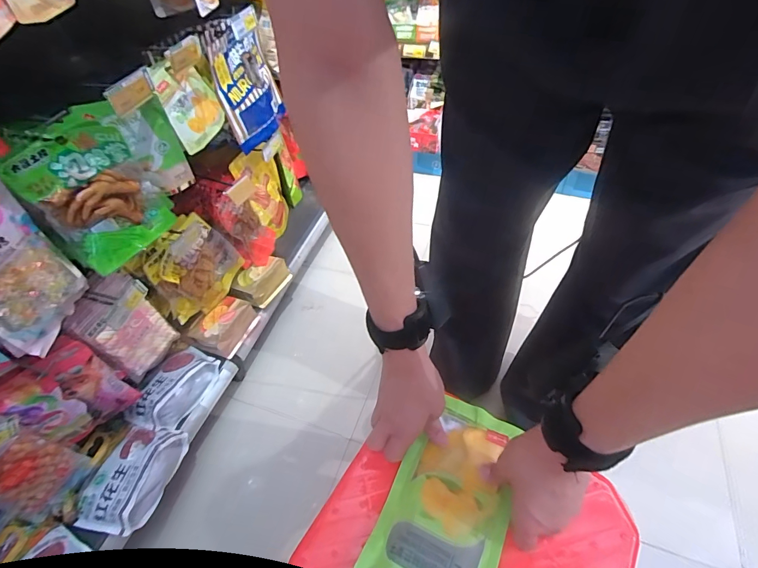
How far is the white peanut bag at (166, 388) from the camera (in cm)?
91.2
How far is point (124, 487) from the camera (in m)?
0.76
